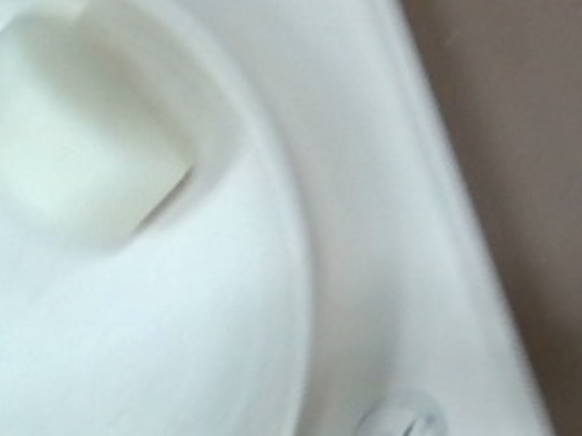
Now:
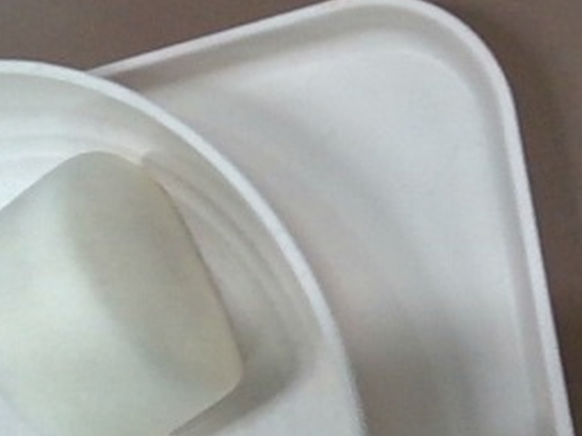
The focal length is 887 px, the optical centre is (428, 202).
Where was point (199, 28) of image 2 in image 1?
out of view
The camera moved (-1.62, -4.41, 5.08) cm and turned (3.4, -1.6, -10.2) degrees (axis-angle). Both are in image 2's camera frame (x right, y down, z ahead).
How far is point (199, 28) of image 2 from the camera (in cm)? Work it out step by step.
Same point in image 1: out of view, so can't triangulate
Depth by eye ≈ 21.8 cm
